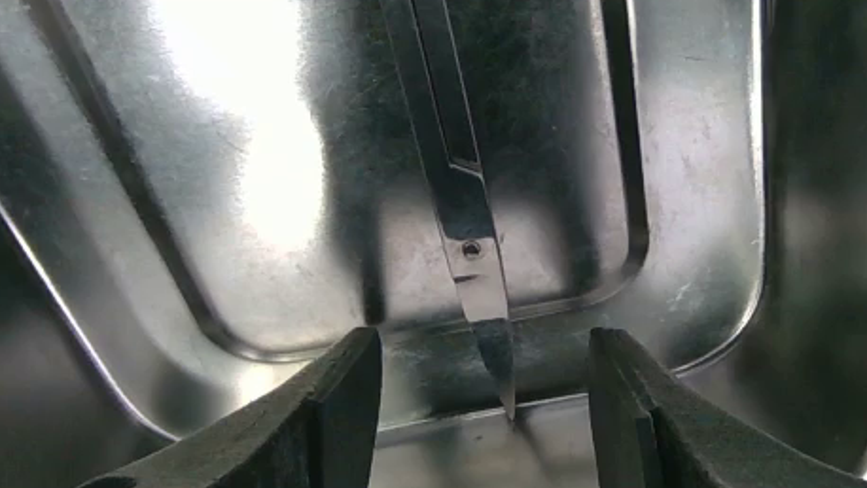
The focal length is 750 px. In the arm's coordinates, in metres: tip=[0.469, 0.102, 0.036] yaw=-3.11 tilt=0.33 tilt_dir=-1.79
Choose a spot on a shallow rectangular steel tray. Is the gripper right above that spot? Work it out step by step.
Shallow rectangular steel tray: pixel (710, 8)
Where the gripper would land: (481, 306)
Offset right in the image ~ 0.040 m
Offset up in the image ~ 0.062 m
Image right, in the arm's axes = (cos(yaw), sin(yaw)) = (cos(-3.11), sin(-3.11)) = (-1.000, -0.032)
Image up, in the arm's axes = (-sin(yaw), cos(yaw)) = (0.032, -1.000)
Move = offset right * image right + offset up * image up = 0.040 * (-1.000, -0.032) + 0.062 * (0.032, -1.000) = (-0.038, -0.063) m
Goal = tip + move = (0.469, 0.102) + (-0.038, -0.063) = (0.431, 0.039) m
Length of the move = sqrt((-0.038)**2 + (-0.063)**2) = 0.074 m
Lined up (within 0.02 m)? 0.074 >= 0.02, so no
